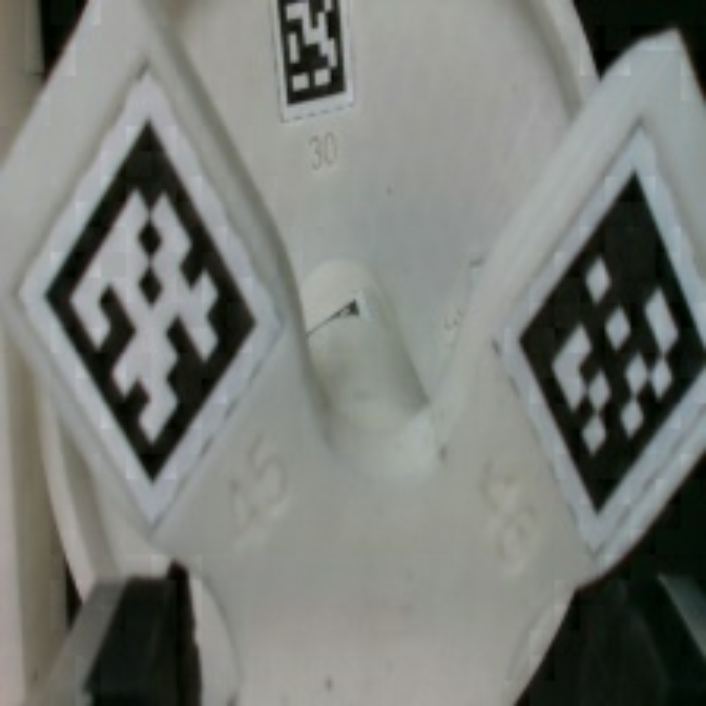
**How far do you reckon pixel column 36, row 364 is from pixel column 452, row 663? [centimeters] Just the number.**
6.4

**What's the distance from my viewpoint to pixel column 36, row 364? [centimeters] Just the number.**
6.6

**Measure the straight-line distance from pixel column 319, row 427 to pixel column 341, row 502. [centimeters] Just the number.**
0.7

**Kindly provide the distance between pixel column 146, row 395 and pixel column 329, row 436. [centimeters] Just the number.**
2.5

